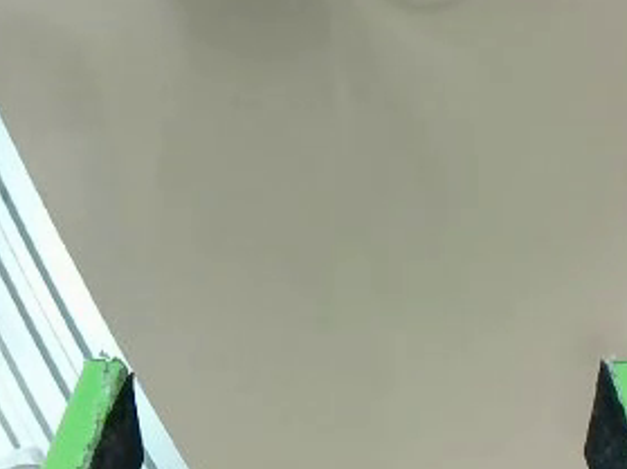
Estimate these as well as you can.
Could you estimate how far the point at (558, 153) is from the camera?
0.412m.
Find the distance between the point at (410, 97) and the camera.
0.422m.
How far is the point at (394, 200) from where the picture was taken?
0.420m.
